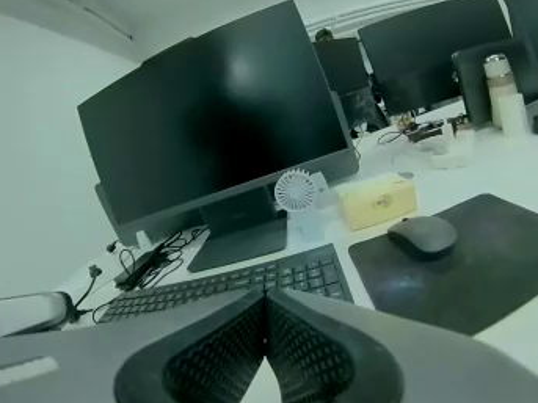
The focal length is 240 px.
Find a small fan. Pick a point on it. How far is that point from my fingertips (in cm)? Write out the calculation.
Where the fingertips would meet: at (249, 287), depth ≈ 10.7 cm
Small fan: at (295, 190), depth ≈ 38.2 cm
Forward = object depth - fingertip depth = 38.2 - 10.7 = 27.5 cm
Right of the fingertips ≈ 5.8 cm
Down from the fingertips ≈ -3.0 cm
Total distance = √(forward² + right² + down²) = √(27.5² + 5.8² + (-3.0)²) = 28.3 cm
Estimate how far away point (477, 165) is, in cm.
39.9
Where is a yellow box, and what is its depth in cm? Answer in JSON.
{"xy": [385, 198], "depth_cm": 35.8}
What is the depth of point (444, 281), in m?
0.205
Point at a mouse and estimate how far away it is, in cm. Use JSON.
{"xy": [424, 237], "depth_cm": 26.6}
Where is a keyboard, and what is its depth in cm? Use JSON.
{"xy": [316, 270], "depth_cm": 29.5}
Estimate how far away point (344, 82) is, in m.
0.851
